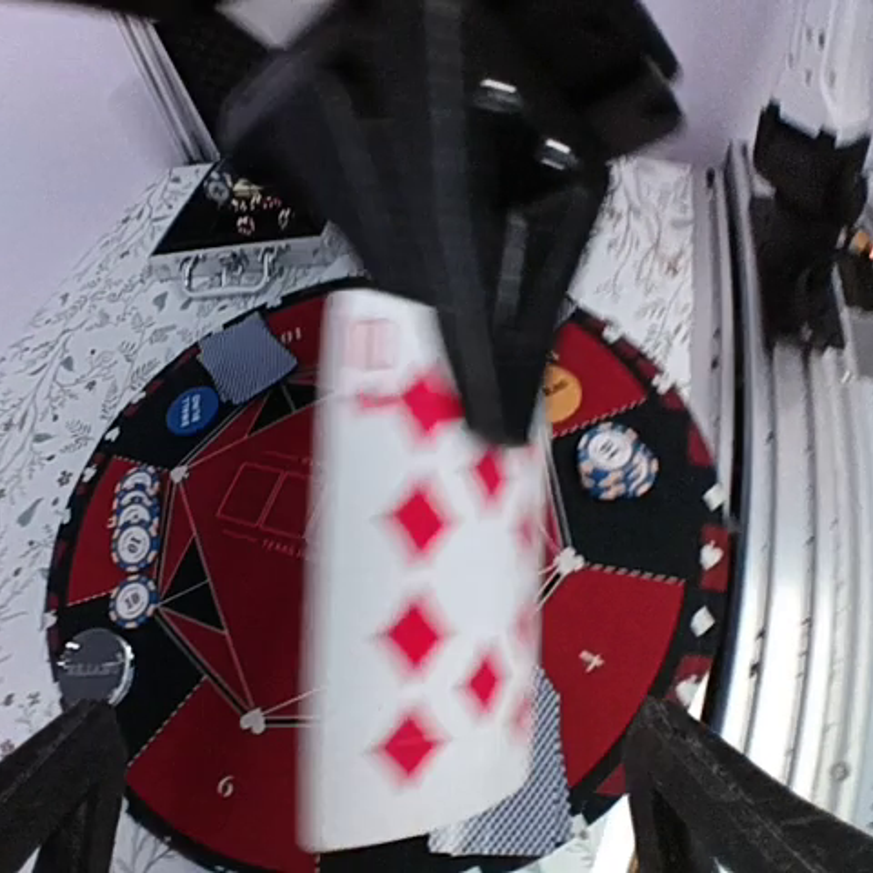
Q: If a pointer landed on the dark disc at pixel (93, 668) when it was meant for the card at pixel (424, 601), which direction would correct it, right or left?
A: Right
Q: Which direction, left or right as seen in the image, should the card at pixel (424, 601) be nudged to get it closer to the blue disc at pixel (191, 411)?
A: Left
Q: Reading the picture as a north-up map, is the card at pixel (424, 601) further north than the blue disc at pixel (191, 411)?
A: No
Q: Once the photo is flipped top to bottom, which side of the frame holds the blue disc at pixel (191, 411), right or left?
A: Left
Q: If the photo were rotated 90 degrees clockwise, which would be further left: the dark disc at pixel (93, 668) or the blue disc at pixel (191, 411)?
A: The dark disc
